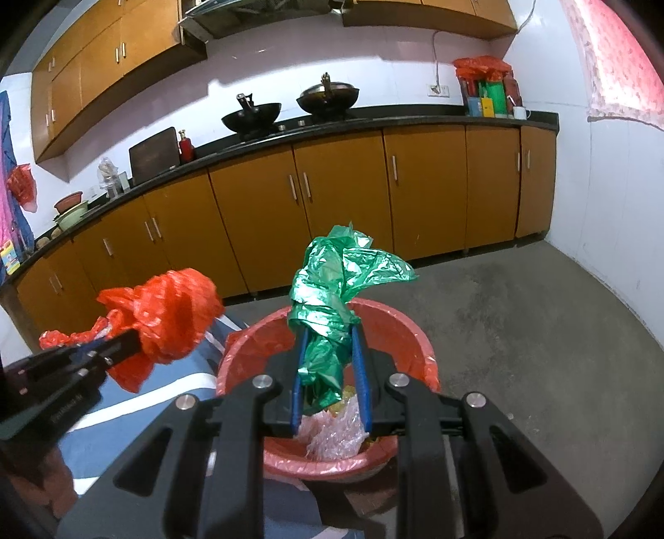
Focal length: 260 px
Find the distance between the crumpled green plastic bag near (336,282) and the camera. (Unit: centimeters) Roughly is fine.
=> 13
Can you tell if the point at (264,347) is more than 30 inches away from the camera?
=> No.
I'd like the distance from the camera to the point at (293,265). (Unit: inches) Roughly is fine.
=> 48
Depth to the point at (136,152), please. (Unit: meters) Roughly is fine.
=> 1.25
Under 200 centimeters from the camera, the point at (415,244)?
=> Yes.
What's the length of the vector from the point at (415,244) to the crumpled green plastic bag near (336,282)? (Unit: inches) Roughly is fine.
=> 46
